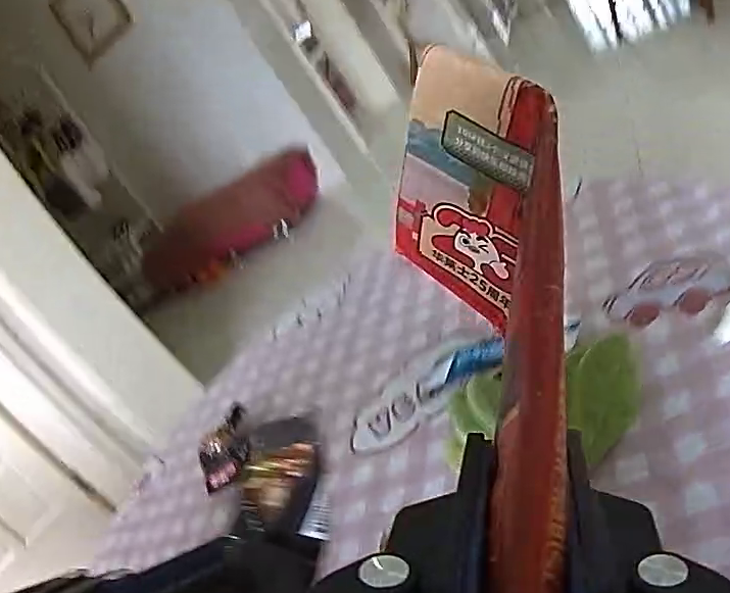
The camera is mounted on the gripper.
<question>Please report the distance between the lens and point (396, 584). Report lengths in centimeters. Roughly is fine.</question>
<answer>7 centimeters.</answer>
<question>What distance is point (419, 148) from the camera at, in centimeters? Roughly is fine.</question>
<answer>18 centimeters.</answer>
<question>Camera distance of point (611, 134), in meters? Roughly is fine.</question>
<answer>1.97 meters.</answer>
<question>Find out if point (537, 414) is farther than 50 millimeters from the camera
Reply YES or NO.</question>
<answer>YES.</answer>
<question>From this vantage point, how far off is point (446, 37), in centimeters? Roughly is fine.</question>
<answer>416 centimeters.</answer>
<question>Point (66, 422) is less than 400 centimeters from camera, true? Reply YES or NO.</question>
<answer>YES.</answer>
